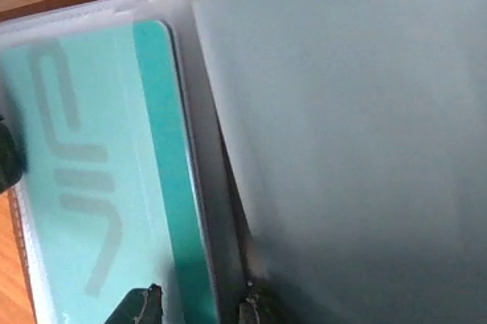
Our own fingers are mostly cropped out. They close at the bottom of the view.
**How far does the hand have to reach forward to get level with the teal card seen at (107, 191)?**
1.5 centimeters

